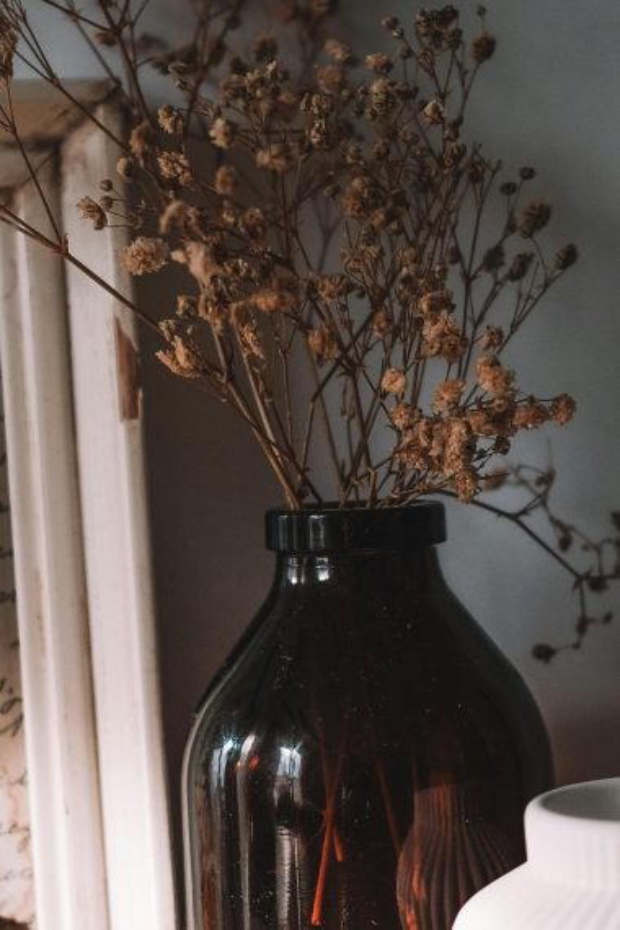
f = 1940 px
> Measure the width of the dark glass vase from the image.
14.1 cm
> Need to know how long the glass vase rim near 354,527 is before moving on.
Looks like 7.3 cm.
